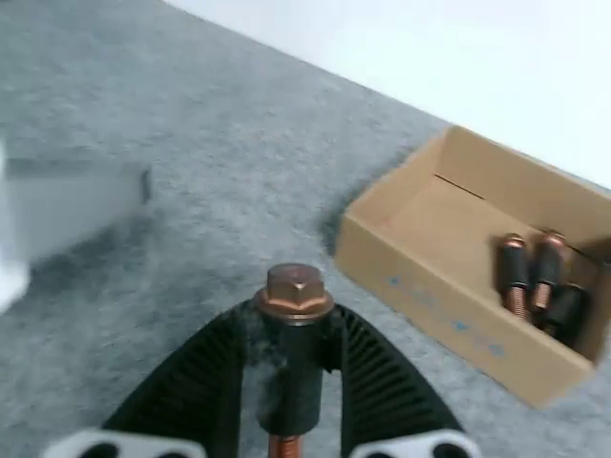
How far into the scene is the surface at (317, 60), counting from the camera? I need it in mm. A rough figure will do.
513 millimeters
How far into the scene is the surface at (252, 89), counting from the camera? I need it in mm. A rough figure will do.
459 millimeters
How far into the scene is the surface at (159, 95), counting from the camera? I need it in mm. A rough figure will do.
427 millimeters
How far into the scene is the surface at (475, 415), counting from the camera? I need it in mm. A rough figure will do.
239 millimeters
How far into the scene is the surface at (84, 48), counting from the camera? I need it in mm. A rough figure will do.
480 millimeters
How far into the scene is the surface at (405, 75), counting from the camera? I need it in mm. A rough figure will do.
464 millimeters
